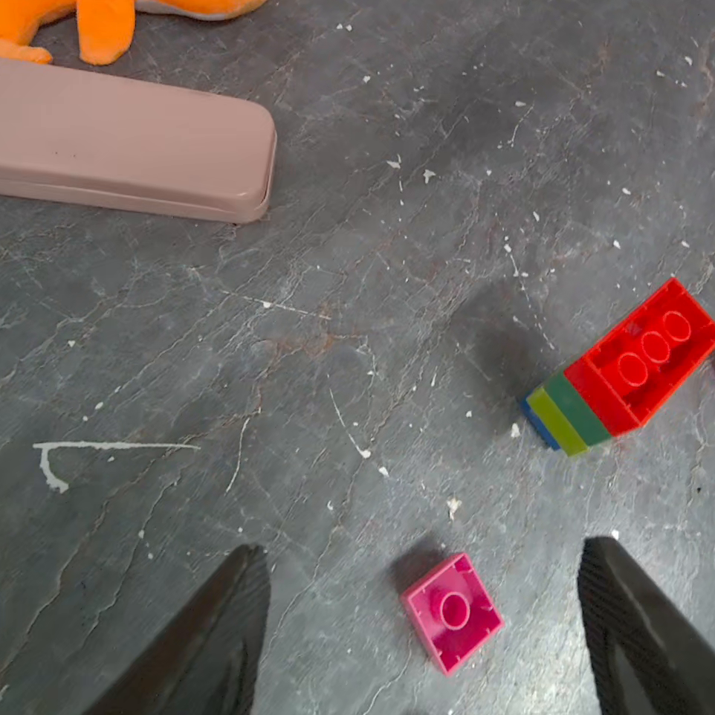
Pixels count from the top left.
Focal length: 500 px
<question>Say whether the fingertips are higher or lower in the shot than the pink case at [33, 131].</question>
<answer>Lower</answer>
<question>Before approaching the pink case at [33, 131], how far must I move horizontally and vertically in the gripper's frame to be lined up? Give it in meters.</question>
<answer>Left: 0.20 meters and up: 0.04 meters</answer>
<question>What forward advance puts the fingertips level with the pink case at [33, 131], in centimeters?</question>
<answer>20 centimeters</answer>
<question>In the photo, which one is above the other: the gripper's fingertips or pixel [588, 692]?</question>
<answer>The gripper's fingertips</answer>
